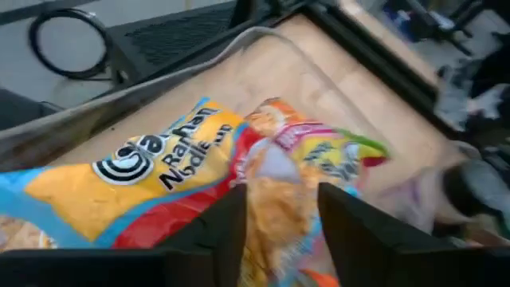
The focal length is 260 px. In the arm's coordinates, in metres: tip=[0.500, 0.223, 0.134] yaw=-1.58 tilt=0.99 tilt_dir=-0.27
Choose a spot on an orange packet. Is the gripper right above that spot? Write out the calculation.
Orange packet: pixel (274, 198)
Spot straight below the gripper: (257, 211)
Error right in the picture ≈ 0.009 m
Error up in the picture ≈ 0.007 m
Picture right, in the arm's axes = (cos(yaw), sin(yaw)) = (cos(-1.58), sin(-1.58)) = (-0.009, -1.000)
Picture up, in the arm's axes = (-sin(yaw), cos(yaw)) = (1.000, -0.009)
Move = error right × picture right + error up × picture up = 0.009 × (-0.009, -1.000) + 0.007 × (1.000, -0.009) = (0.007, -0.009) m
New position = tip + move = (0.500, 0.223) + (0.007, -0.009) = (0.507, 0.214) m
Length of the move = √(0.007² + (-0.009)²) = 0.011 m
Lined up (within 0.02 m)? 0.011 < 0.02, so yes
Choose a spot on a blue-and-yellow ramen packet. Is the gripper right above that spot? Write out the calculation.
Blue-and-yellow ramen packet: pixel (151, 175)
Spot straight below the gripper: (257, 211)
Error right in the picture ≈ -0.052 m
Error up in the picture ≈ 0.009 m
Picture right, in the arm's axes = (cos(yaw), sin(yaw)) = (cos(-1.58), sin(-1.58)) = (-0.009, -1.000)
Picture up, in the arm's axes = (-sin(yaw), cos(yaw)) = (1.000, -0.009)
Move = error right × picture right + error up × picture up = -0.052 × (-0.009, -1.000) + 0.009 × (1.000, -0.009) = (0.009, 0.052) m
New position = tip + move = (0.500, 0.223) + (0.009, 0.052) = (0.509, 0.275) m
Length of the move = √(0.009² + 0.052²) = 0.053 m
Lined up (within 0.02 m)? 0.053 ≥ 0.02, so no
